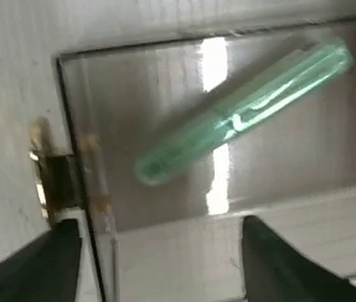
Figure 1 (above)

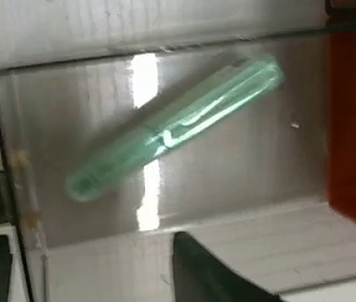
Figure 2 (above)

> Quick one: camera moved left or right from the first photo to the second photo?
Right.
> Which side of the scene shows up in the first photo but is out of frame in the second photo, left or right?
Left.
